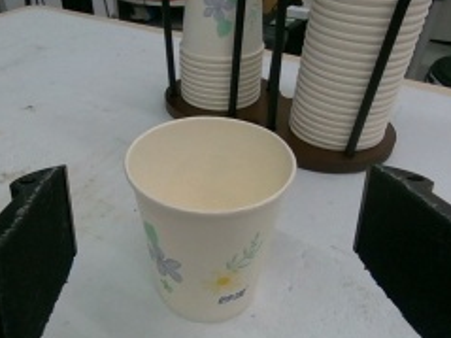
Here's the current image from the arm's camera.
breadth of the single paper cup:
5.9 centimeters.
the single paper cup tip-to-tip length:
9.1 centimeters.
